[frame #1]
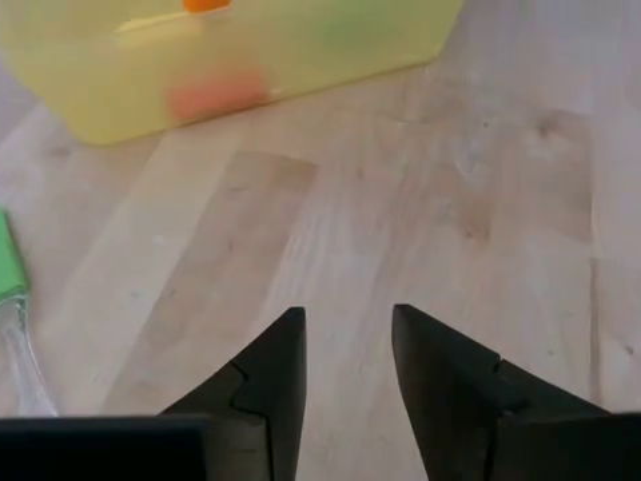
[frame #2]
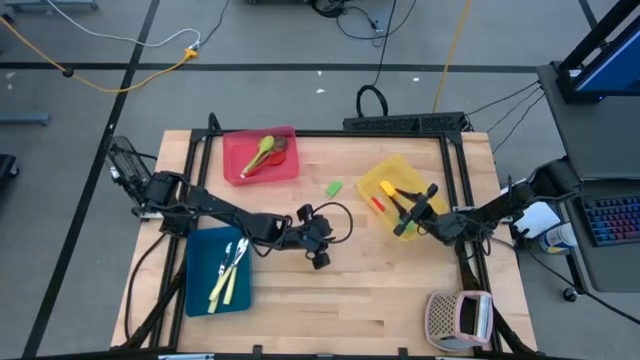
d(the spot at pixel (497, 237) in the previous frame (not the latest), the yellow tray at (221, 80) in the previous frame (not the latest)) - 0.173 m
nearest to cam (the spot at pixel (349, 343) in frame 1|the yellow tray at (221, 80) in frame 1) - the spot at pixel (349, 343) in frame 1
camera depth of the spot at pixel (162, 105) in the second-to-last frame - 0.248 m
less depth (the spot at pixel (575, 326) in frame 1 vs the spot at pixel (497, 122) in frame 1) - the spot at pixel (575, 326) in frame 1
